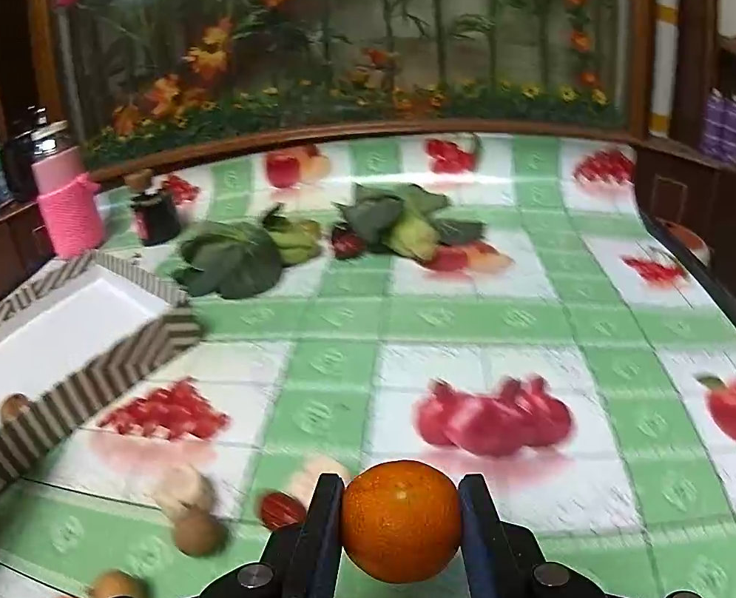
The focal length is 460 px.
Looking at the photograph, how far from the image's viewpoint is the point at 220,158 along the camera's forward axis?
122.1 centimetres

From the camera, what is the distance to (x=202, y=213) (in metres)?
0.581

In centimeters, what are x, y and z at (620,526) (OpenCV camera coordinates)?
(11.7, 10.1, 16.7)

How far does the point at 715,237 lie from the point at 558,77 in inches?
26.42

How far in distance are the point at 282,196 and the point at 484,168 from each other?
0.252 metres

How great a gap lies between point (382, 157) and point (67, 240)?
0.428 m

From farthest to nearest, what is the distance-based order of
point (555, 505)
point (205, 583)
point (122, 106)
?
1. point (122, 106)
2. point (555, 505)
3. point (205, 583)

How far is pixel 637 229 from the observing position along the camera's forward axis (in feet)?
1.519

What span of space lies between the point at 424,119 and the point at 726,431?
1.166 metres

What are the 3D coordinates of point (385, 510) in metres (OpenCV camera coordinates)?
(0.004, 0.049, 0.098)

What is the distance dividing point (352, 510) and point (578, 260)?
371 millimetres

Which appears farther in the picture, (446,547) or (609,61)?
(609,61)

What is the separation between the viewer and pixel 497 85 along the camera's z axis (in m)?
1.208

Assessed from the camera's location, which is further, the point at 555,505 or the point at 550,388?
the point at 550,388

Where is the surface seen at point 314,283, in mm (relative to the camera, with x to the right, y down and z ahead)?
(-45, -13, 385)

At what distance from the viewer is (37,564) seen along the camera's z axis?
16.2cm

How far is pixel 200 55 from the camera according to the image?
3.653 feet

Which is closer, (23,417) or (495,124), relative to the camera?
(23,417)

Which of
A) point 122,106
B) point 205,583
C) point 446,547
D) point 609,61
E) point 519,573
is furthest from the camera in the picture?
point 122,106

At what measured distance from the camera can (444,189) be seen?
1.759 feet

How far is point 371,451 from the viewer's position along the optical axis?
0.733ft

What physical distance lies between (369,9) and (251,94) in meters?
0.422

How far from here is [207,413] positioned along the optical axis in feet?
0.839
